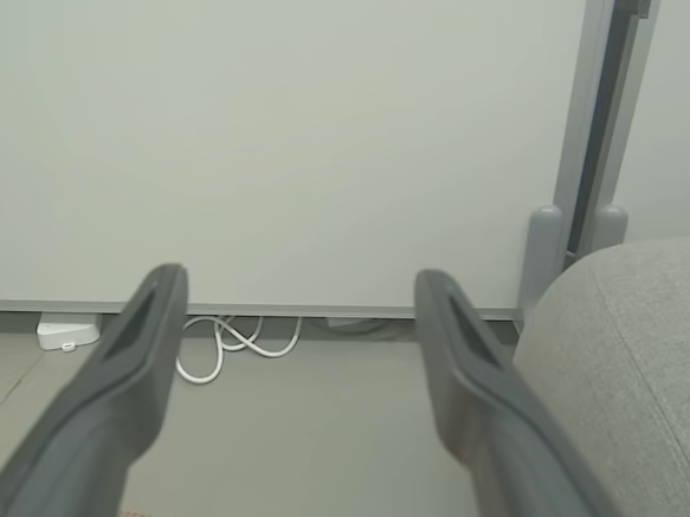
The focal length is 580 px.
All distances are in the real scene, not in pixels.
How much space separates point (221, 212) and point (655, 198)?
0.568 meters

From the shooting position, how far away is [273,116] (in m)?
0.720

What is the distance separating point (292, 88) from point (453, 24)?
0.200 metres

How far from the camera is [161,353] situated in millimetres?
87

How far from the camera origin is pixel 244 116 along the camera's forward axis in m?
0.721

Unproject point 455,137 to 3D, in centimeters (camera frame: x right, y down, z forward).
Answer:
(13.5, -15.1, 72.8)

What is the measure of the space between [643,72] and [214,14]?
0.500m

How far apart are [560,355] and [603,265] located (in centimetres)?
8.5

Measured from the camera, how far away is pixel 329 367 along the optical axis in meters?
0.869

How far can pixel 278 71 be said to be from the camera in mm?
692

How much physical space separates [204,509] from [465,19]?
24.95 inches

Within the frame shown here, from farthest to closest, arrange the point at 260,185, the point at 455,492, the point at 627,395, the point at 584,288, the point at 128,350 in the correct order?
the point at 260,185 > the point at 455,492 > the point at 584,288 > the point at 627,395 > the point at 128,350

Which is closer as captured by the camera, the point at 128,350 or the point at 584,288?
the point at 128,350

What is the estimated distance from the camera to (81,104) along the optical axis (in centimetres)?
71.9

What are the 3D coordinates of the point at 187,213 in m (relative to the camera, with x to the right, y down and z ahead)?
(-0.220, -0.064, 0.795)

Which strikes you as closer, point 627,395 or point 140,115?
point 627,395

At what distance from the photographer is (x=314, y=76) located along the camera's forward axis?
69.4 centimetres

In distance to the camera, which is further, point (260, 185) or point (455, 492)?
point (260, 185)

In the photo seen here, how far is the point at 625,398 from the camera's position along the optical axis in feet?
1.142

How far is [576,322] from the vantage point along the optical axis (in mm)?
429

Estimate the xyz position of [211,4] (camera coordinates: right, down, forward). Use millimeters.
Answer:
(-155, -295, 655)

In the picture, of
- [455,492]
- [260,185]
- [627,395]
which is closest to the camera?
[627,395]

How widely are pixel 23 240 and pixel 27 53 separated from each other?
28.1 centimetres
